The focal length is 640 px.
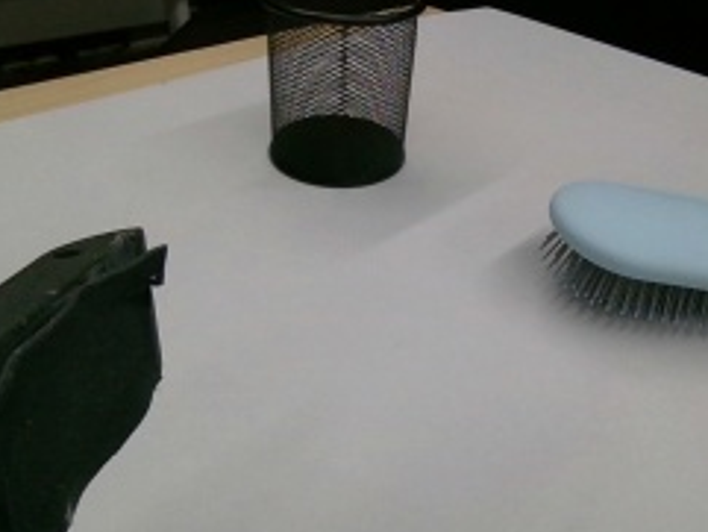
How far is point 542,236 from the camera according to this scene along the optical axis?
1.112ft

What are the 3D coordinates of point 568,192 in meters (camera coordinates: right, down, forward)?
(0.108, -0.037, 0.311)

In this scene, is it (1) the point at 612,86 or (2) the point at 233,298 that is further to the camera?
(1) the point at 612,86

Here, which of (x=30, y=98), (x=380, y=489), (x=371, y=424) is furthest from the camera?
(x=30, y=98)

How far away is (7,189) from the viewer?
35.3 centimetres

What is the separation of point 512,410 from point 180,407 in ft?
0.406

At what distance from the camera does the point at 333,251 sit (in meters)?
0.320

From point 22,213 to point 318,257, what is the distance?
15.2cm

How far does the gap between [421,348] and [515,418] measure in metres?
0.050

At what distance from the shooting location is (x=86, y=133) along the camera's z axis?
40.7 centimetres

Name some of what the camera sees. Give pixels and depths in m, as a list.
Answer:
- brush [662, 245]: 0.274 m

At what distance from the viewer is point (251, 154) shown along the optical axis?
1.301ft

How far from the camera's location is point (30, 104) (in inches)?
18.62

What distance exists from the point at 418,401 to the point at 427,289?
6.8cm

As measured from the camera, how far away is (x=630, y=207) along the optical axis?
0.969ft

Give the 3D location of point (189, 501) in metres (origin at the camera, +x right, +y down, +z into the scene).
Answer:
(-0.052, 0.075, 0.211)

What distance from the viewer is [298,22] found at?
31.2 cm

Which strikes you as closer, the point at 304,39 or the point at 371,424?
the point at 371,424
